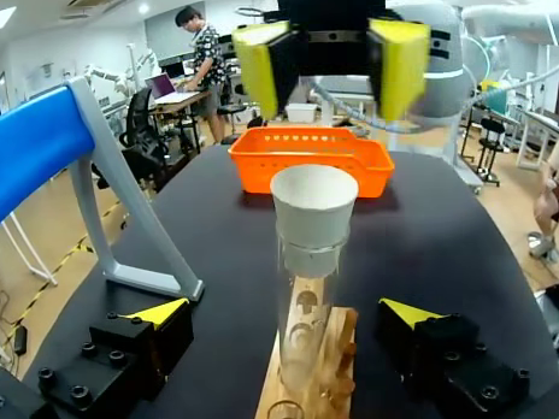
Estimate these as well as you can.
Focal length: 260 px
Let me know the depth of the surface at (363, 216).
[A] 23.4 cm
[B] 41.0 cm
[C] 71.7 cm
[B]
Let me know the depth of the surface at (145, 57).
[A] 539.3 cm
[B] 251.2 cm
[C] 1158.1 cm
[B]
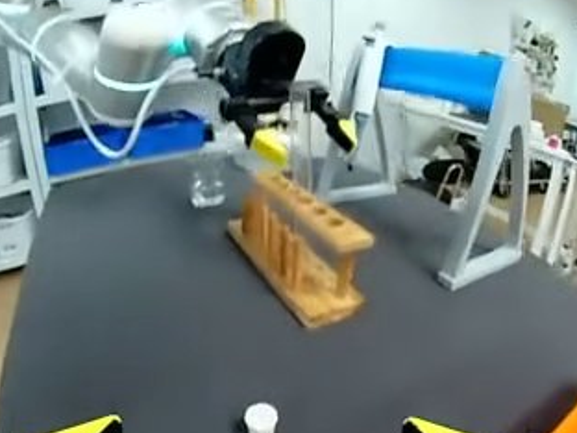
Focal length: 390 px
Let me know the depth of the surface at (564, 334).
[A] 7.8 cm
[B] 12.7 cm
[C] 33.9 cm
[D] 20.8 cm
[C]
Let me know the depth of the stopper seen at (259, 420).
[A] 11.6 cm
[B] 23.0 cm
[C] 2.9 cm
[D] 5.8 cm
[B]
